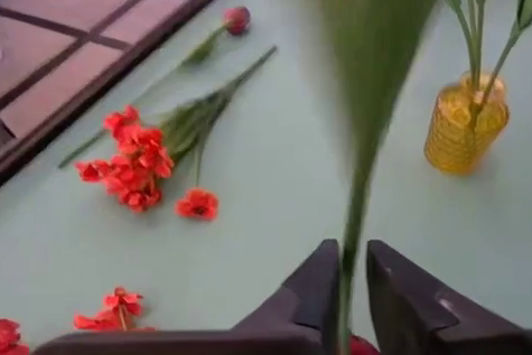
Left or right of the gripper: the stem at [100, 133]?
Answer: Left.
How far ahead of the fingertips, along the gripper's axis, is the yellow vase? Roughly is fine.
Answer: 10in.
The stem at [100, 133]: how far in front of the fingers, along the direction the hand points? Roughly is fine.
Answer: 12in.
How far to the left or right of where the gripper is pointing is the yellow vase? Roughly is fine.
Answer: 5in right.
